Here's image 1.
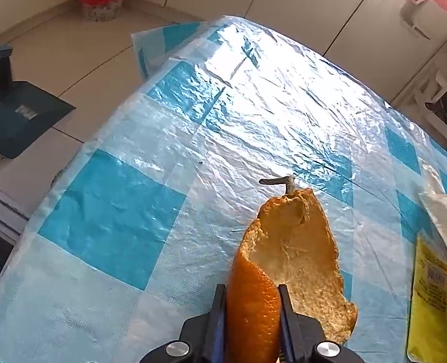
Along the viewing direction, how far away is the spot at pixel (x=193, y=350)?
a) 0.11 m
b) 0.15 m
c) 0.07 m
c
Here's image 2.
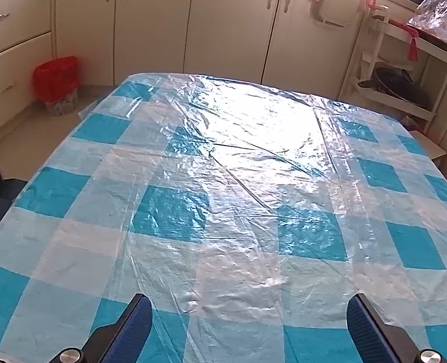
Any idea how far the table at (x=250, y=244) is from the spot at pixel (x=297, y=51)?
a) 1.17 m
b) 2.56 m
a
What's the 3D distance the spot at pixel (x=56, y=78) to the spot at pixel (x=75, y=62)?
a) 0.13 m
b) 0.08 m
a
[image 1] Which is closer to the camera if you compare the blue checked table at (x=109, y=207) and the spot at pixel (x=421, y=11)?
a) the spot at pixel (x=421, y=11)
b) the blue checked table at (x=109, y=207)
b
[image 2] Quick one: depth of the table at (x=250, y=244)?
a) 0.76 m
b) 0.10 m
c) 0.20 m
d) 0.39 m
c
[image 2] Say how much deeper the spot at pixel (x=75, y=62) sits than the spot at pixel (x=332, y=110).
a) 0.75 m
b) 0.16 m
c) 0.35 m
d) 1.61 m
a
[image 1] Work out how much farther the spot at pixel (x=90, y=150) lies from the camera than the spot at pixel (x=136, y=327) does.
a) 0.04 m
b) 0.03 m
a
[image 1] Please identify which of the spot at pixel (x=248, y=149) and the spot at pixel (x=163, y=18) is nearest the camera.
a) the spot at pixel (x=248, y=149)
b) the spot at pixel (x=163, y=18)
a
